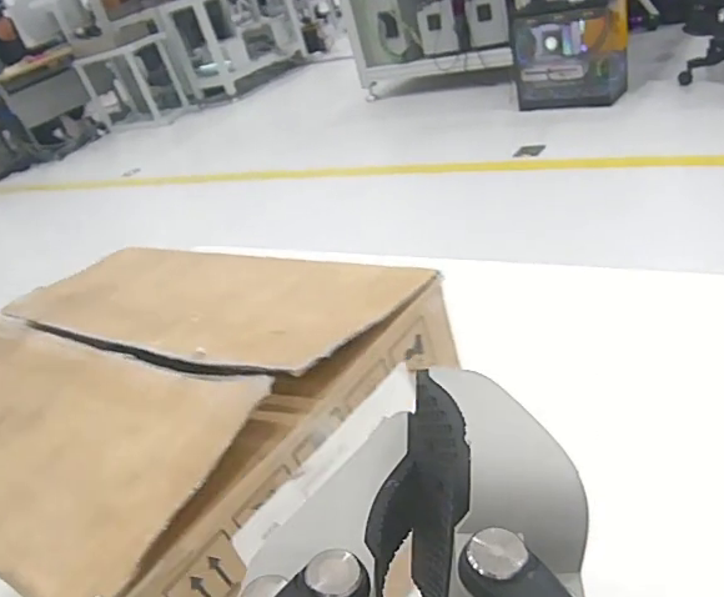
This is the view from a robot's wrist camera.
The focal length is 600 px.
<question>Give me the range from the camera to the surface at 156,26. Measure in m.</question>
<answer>The depth is 5.068 metres.</answer>
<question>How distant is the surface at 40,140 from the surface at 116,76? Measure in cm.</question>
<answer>Somewhere around 75.5 centimetres.</answer>
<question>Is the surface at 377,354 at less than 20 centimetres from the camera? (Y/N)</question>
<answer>N.</answer>
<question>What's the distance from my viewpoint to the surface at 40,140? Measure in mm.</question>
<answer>Maybe 5043 millimetres.</answer>
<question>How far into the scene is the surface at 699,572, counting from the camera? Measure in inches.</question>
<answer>That's 11.6 inches.</answer>
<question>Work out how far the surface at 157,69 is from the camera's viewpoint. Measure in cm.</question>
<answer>Depth: 513.7 centimetres.</answer>
